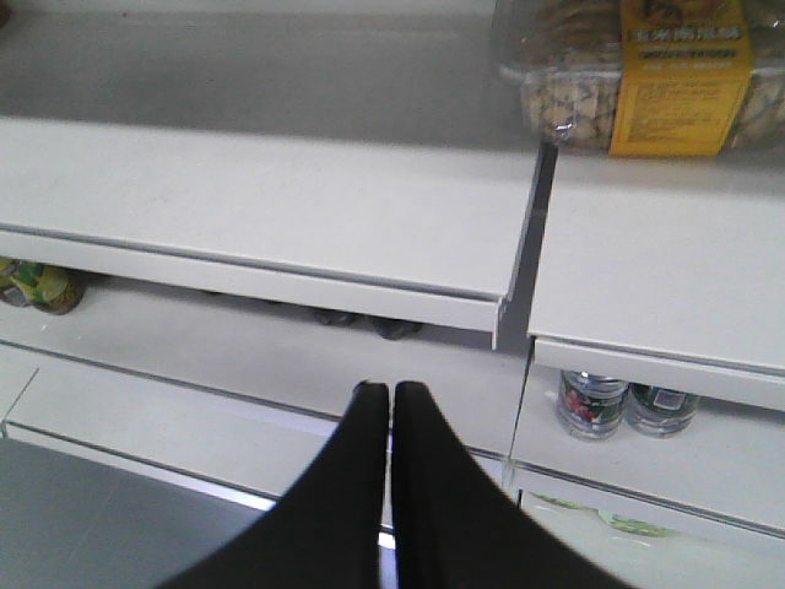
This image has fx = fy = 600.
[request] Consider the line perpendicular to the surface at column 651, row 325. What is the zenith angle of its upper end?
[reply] 0°
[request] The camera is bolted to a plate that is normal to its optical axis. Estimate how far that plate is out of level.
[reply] 38°
